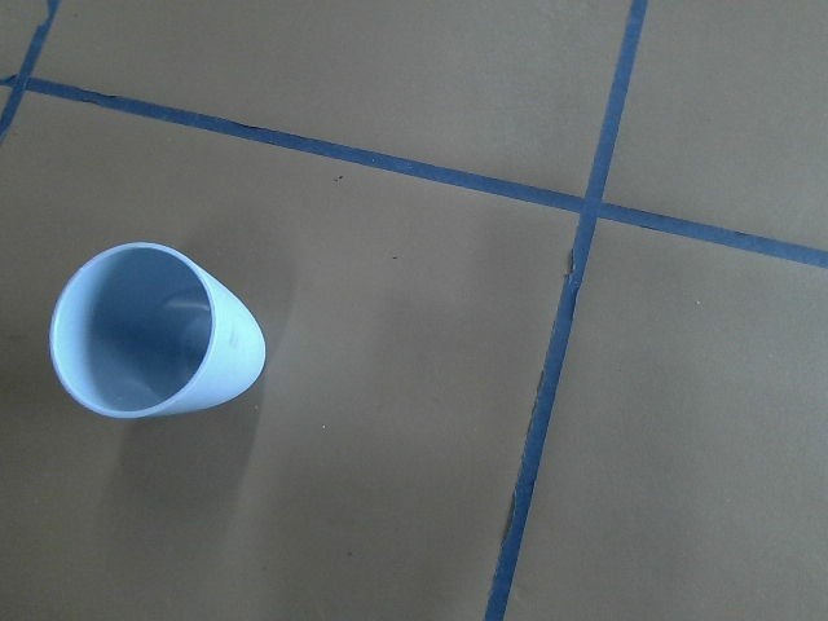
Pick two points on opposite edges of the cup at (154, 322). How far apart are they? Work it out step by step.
True size ≈ 8.0 cm
Edges: (146, 242), (165, 415)
Size in the image = √((165 - 146)² + (415 - 242)²) = 174 px
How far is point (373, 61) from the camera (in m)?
0.401
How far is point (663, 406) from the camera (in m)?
0.345
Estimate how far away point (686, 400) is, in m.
0.345
